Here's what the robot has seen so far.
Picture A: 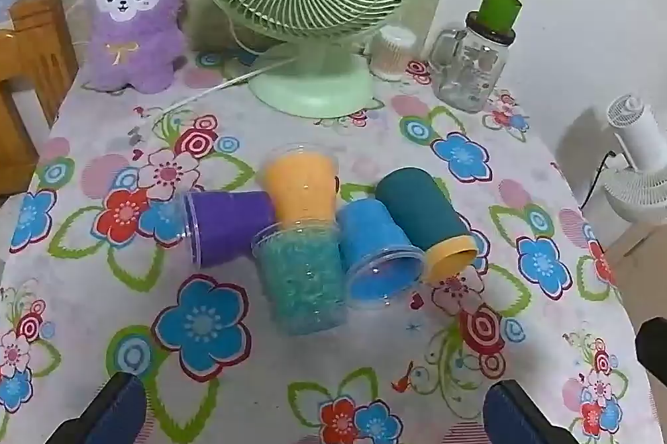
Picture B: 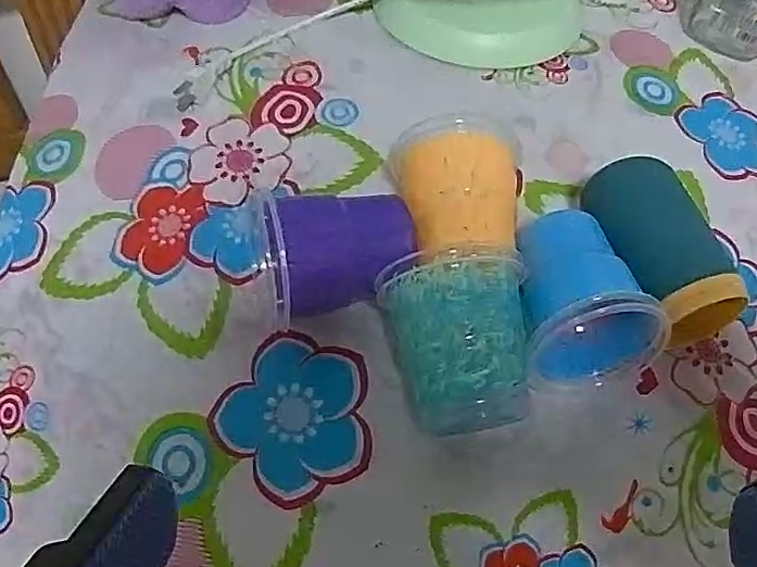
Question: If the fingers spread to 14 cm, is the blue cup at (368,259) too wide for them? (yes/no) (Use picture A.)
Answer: no

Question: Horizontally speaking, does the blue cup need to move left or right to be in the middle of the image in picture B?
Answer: left

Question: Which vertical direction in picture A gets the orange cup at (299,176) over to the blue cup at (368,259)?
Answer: down

